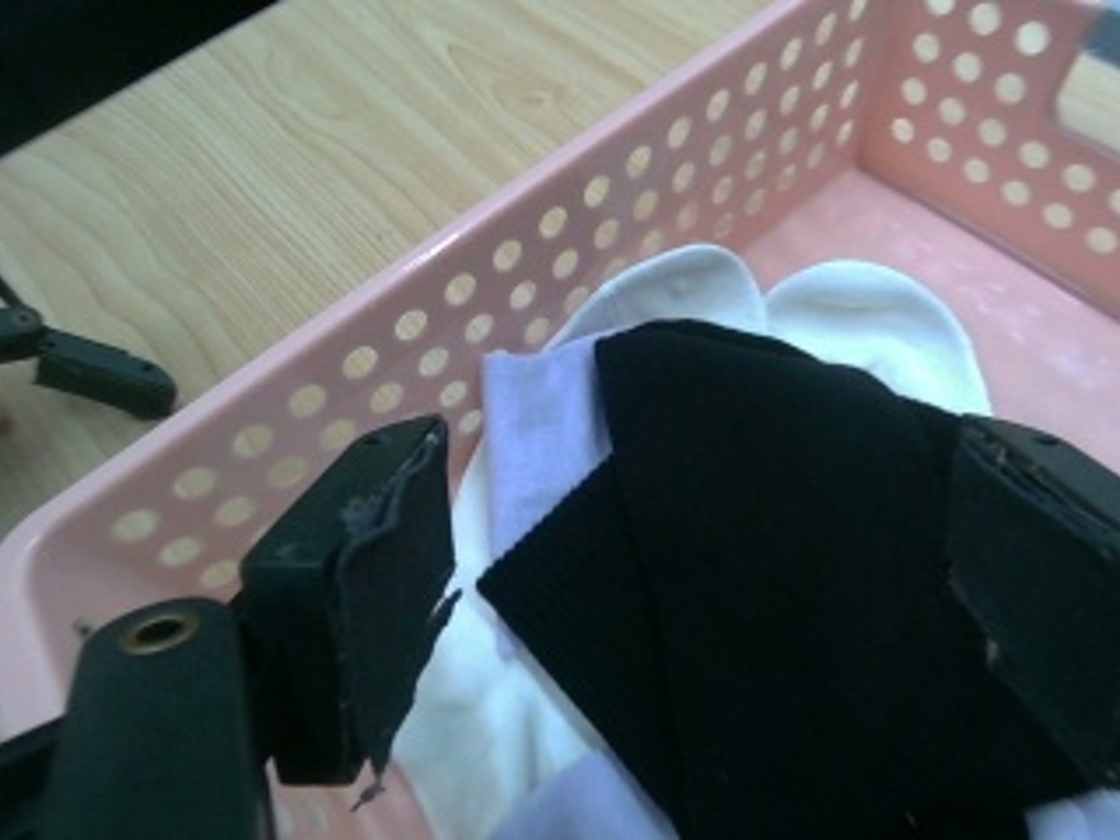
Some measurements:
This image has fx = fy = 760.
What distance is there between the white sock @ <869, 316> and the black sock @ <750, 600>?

9.8 cm

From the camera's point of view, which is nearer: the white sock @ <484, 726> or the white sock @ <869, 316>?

The white sock @ <484, 726>

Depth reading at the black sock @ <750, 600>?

19.5 cm

